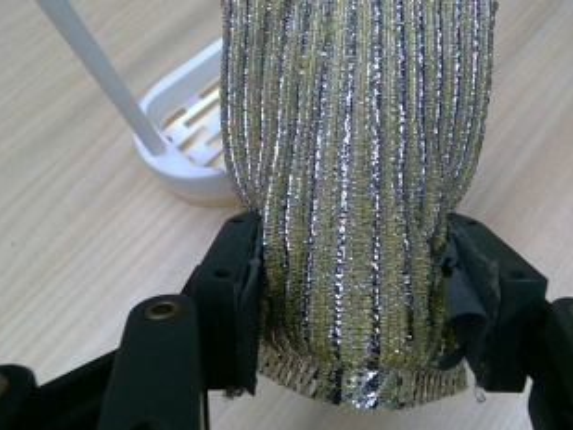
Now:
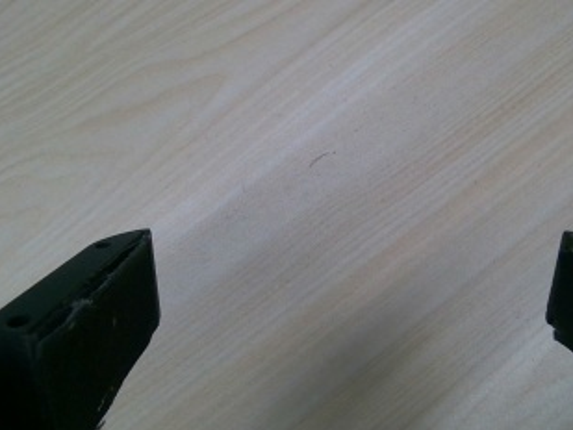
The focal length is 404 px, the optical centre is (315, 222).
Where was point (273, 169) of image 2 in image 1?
out of view
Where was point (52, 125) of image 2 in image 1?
out of view
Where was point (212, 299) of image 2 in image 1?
out of view
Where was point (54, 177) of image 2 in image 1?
out of view
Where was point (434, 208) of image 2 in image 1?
out of view
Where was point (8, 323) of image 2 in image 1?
on the gripper
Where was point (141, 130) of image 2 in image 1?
out of view
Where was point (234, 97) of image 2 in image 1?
out of view
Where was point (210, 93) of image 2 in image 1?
out of view
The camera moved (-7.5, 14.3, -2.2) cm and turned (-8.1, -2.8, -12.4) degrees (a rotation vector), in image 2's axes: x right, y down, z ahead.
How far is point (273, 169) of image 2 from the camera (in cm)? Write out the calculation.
Same point in image 1: out of view, so can't triangulate
Depth by eye ≈ 16.6 cm
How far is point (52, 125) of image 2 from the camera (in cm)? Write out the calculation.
Same point in image 1: out of view, so can't triangulate
Depth by eye ≈ 18.1 cm
